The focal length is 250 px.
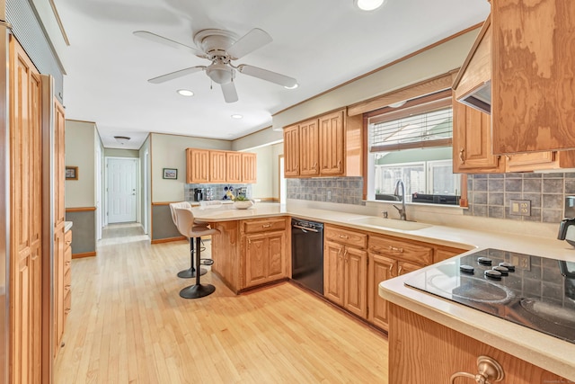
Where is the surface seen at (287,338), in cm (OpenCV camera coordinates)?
(0, 124, 213)

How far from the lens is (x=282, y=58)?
2.36 m

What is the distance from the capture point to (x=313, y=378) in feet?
5.57

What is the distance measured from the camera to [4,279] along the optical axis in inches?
36.6

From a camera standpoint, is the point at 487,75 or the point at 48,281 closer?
the point at 487,75

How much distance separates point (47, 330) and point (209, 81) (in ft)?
8.29

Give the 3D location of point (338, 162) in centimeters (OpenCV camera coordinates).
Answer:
(62, -36, 307)

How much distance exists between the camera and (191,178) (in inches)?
224

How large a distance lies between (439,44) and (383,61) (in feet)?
1.57

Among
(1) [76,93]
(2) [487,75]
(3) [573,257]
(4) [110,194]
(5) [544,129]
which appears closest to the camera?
(5) [544,129]

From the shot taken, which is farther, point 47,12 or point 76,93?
point 76,93

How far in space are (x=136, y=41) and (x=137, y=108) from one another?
2057 millimetres

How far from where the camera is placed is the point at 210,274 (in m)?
3.58

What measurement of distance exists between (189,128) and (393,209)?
14.1ft

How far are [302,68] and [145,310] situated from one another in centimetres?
297

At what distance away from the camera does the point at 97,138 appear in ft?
17.7

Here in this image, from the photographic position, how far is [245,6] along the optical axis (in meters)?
1.68

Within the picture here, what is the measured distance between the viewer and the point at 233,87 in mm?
2396

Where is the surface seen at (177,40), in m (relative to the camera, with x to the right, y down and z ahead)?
(-0.89, -1.23, 2.04)

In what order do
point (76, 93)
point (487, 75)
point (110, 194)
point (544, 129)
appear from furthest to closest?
1. point (110, 194)
2. point (76, 93)
3. point (487, 75)
4. point (544, 129)

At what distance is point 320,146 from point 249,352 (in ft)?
7.96

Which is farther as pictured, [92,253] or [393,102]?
[92,253]

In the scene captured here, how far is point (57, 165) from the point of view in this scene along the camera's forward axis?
5.61ft
